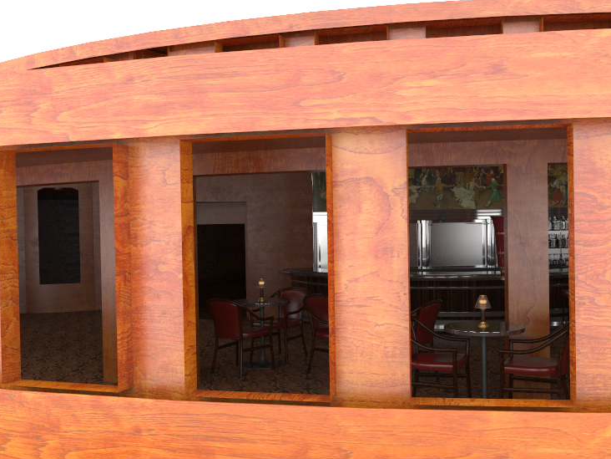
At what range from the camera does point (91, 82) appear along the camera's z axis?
4.27 meters

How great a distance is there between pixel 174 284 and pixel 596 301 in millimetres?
2351

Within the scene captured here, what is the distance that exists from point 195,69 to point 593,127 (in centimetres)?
214

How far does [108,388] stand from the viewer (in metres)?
4.42

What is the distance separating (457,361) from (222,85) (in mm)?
3090

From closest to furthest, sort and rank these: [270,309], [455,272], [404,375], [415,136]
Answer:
[404,375] → [415,136] → [455,272] → [270,309]

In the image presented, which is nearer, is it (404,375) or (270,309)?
(404,375)

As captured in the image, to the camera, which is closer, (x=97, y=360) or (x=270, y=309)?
(x=97, y=360)

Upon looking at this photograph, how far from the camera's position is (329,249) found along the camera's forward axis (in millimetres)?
3982

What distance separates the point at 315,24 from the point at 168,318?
3.47 m

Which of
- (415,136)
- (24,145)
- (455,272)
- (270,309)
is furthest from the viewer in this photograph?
(270,309)

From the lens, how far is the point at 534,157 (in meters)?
6.27

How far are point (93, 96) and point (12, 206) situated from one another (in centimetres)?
98

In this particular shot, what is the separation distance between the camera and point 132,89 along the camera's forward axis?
418 centimetres

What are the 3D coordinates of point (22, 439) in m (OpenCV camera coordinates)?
(-1.69, 1.25, 4.47)

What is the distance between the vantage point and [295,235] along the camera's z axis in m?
15.5

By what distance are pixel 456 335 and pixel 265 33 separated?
745 centimetres

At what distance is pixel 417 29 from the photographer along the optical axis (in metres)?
6.68

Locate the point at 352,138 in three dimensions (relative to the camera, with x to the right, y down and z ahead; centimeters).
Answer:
(26, -50, 407)

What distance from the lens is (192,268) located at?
429cm

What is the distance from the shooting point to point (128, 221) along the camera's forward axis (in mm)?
4427

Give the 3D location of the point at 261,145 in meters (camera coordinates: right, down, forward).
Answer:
(-0.37, -0.72, 6.36)

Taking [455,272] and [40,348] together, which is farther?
[455,272]
